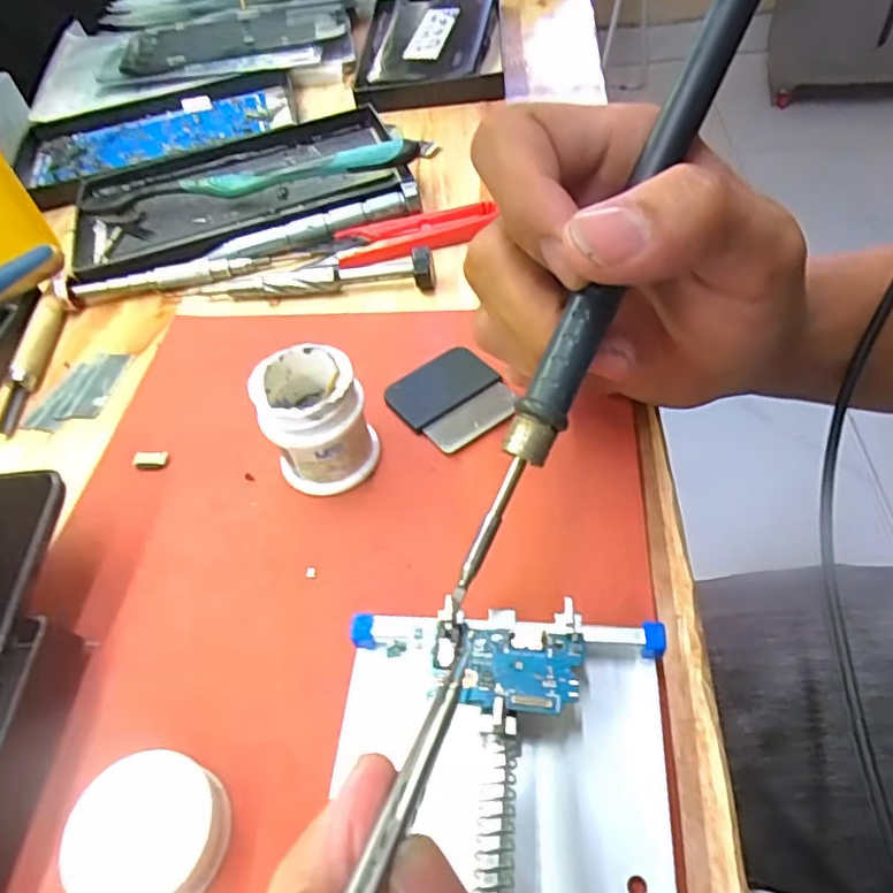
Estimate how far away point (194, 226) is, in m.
0.356
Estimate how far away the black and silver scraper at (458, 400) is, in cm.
24.9
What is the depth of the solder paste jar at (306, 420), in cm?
22.3
